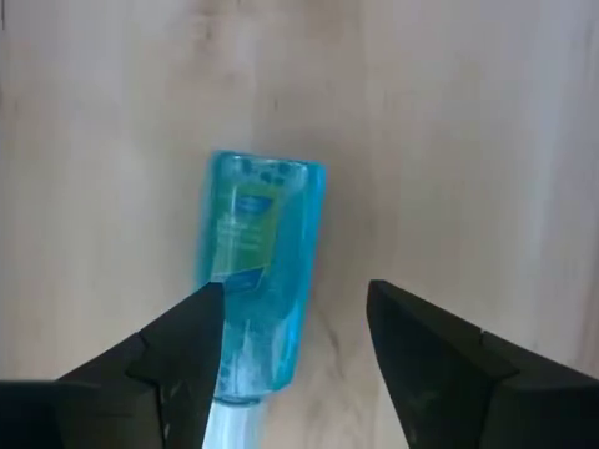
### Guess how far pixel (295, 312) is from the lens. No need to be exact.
Roughly 5in from the viewpoint.

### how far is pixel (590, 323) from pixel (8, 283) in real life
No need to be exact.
They're about 7in apart.

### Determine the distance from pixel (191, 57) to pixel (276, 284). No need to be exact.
Around 3in, point to point.

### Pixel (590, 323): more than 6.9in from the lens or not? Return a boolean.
False

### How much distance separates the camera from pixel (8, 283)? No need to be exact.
About 5in.

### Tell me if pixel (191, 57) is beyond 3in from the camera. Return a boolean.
True

